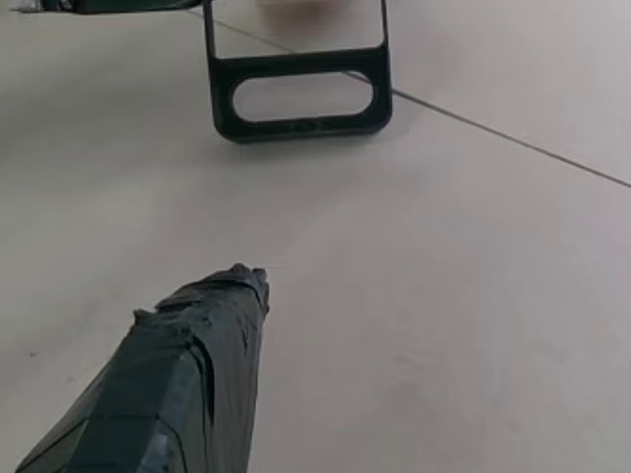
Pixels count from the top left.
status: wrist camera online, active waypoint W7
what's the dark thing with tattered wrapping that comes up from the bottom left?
probably a gripper finger wrapped in tape
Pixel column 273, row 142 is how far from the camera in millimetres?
~335 mm
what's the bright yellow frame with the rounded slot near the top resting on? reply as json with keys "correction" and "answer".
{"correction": "the frame with the rounded slot is dark, almost black, not yellow", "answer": "a pale, plain surface"}
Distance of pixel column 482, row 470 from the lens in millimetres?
~211 mm
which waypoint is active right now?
W7
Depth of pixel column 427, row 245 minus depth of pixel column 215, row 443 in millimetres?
~205 mm
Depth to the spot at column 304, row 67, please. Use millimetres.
~322 mm
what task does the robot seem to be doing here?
it may be moving toward the dark slotted frame to grab it, but one photo doesn't make that certain.
